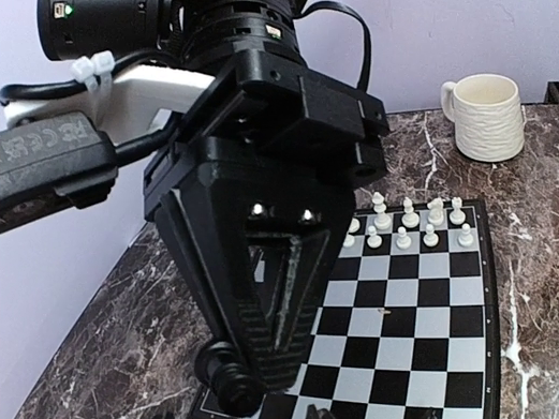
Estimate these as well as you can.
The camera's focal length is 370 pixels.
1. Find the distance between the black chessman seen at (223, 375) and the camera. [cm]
11.1 cm.
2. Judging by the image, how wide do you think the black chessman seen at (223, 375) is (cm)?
1.3 cm.
